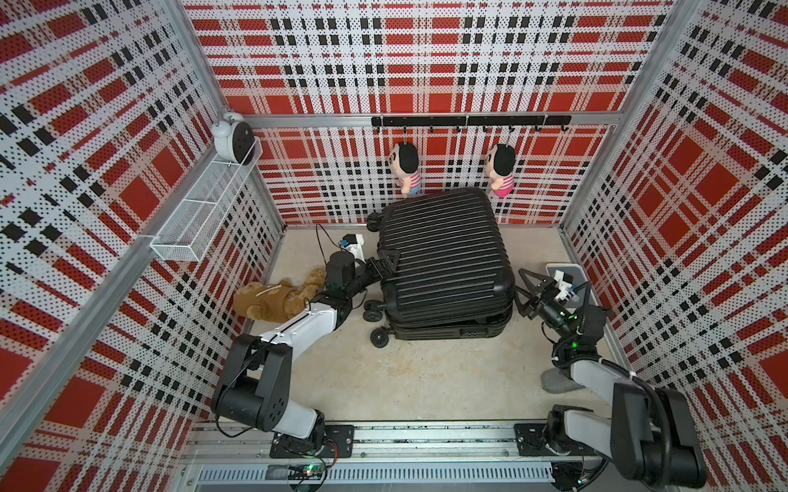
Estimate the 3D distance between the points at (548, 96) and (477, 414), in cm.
92.3
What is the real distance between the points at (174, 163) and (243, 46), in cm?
35.0
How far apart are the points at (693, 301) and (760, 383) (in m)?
0.19
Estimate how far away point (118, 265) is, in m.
0.57
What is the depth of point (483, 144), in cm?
101.3
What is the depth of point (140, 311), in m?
0.63
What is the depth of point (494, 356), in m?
0.90
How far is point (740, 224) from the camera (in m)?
0.61
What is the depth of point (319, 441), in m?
0.68
